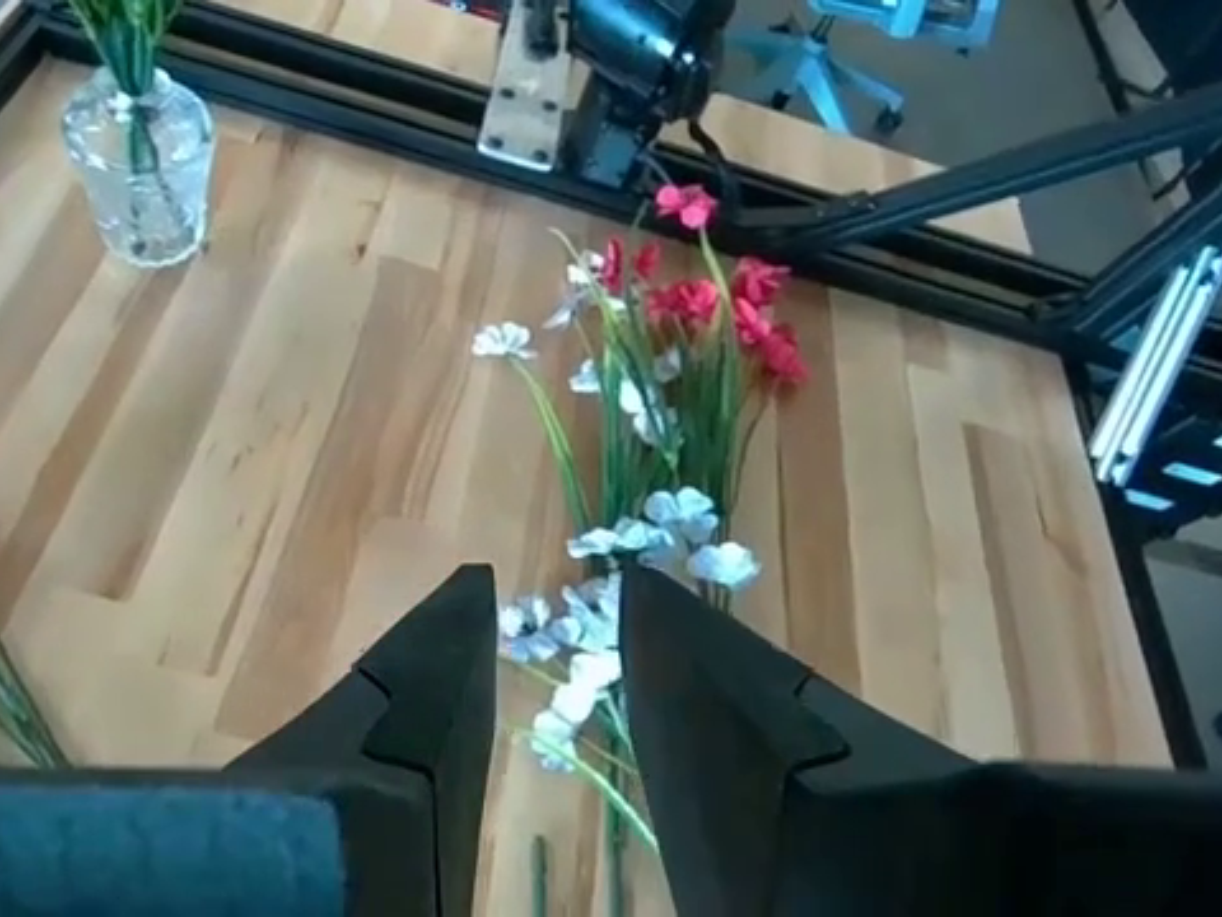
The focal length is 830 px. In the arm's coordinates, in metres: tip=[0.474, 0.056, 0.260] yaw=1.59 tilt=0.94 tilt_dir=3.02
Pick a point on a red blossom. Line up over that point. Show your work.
Red blossom: pixel (686, 202)
Going straight down, the gripper lands at: (394, 873)
Error right in the image ≈ 0.139 m
Error up in the image ≈ 0.345 m
Image right, in the arm's axes = (cos(yaw), sin(yaw)) = (cos(1.59), sin(1.59)) = (-0.019, 1.000)
Image up, in the arm's axes = (-sin(yaw), cos(yaw)) = (-1.000, -0.019)
Move = error right * image right + error up * image up = 0.139 * (-0.019, 1.000) + 0.345 * (-1.000, -0.019) = (-0.348, 0.132) m
Goal = tip + move = (0.474, 0.056) + (-0.348, 0.132) = (0.126, 0.188) m
Length of the move = sqrt((-0.348)^2 + 0.132^2) = 0.372 m
Lined up already (within 0.02 m)? 0.372 >= 0.02, so no
